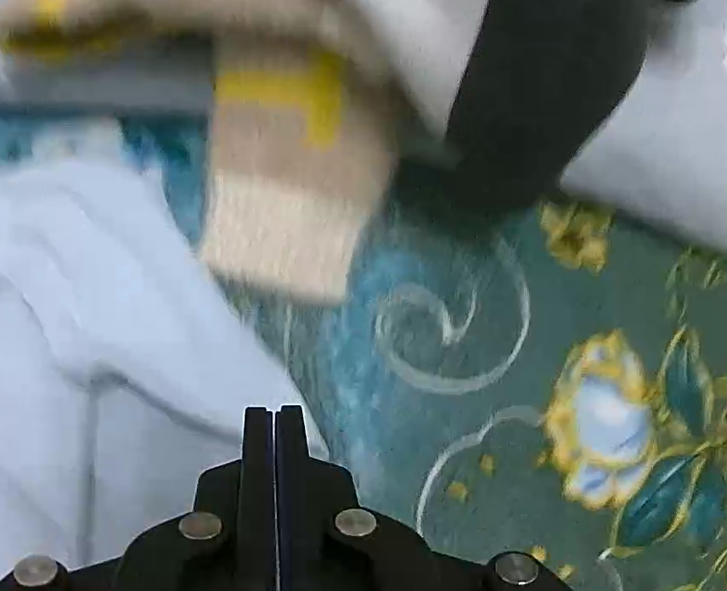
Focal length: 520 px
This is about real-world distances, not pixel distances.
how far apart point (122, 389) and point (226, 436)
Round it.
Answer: 5 cm.
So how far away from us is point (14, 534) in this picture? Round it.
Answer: 20 cm.
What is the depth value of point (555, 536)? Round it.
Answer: 23 cm.
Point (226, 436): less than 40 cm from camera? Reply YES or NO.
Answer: YES.
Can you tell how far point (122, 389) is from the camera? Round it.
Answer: 21 cm.
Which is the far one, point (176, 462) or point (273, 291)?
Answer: Point (273, 291).
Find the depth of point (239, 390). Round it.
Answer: 21 cm.
